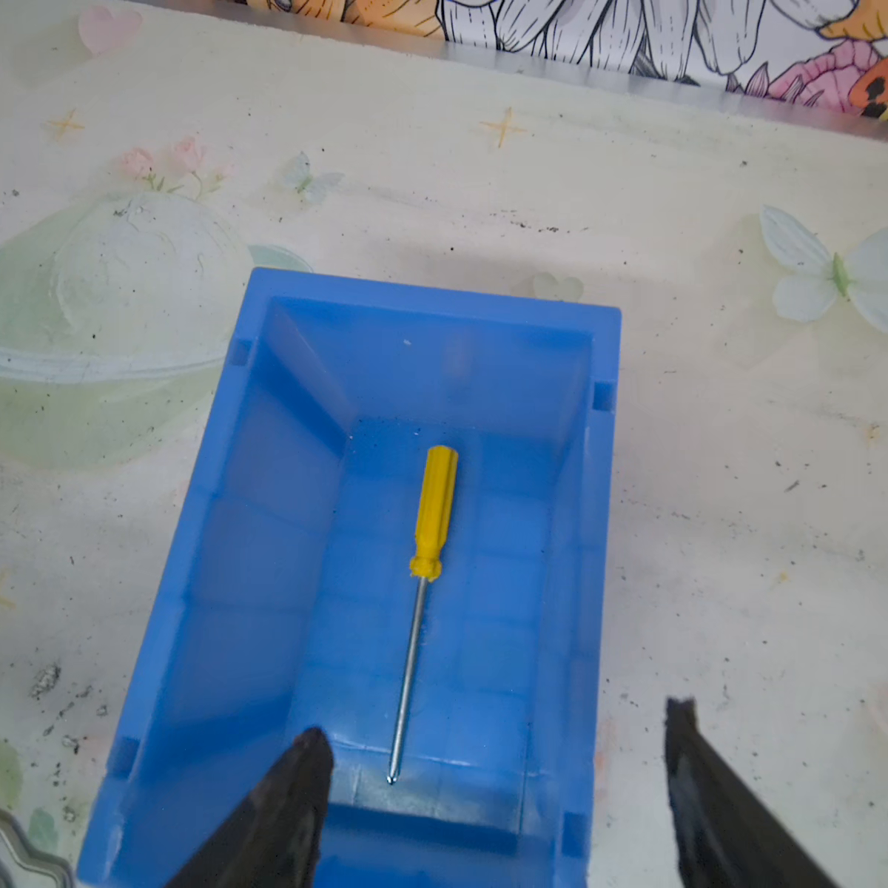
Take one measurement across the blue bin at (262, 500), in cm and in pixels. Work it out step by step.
Real size ≈ 15.1 cm
Opposite edges: (162, 577), (602, 604)
Size in the image = sqrt((602 - 162)^2 + (604 - 577)^2) = 441 px
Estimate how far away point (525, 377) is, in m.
0.233
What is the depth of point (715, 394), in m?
0.304
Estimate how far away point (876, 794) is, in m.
0.247
